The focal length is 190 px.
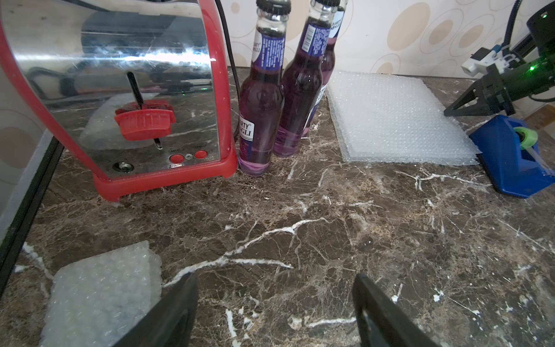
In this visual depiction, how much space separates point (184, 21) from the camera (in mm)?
164

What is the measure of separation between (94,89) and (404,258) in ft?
1.325

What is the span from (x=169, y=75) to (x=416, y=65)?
0.728 meters

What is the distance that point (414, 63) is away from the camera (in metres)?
0.595

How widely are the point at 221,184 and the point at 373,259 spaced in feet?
0.806

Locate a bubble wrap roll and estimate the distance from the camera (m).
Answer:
[102,293], 0.169 m

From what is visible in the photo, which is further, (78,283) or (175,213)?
(175,213)

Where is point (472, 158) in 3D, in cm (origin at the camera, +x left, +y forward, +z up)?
(-42.3, 41.5, 3.1)

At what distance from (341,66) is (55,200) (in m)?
0.652

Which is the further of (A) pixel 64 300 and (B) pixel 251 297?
(B) pixel 251 297

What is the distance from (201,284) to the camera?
230mm

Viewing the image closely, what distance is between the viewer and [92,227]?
0.795 ft

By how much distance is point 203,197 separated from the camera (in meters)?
0.285

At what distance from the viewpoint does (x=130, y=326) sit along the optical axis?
161 mm

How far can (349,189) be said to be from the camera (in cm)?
33.4

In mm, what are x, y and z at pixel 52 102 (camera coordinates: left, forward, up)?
(174, 151, 52)

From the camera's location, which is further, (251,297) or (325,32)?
(251,297)

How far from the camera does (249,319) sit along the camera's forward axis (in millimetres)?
221
